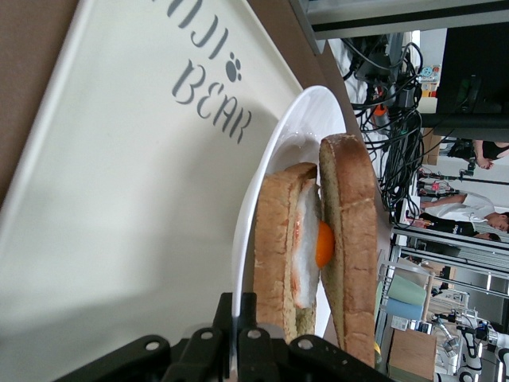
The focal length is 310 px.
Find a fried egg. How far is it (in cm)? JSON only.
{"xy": [324, 245], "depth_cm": 18.0}
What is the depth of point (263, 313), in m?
0.15
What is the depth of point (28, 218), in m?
0.12
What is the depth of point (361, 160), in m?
0.16
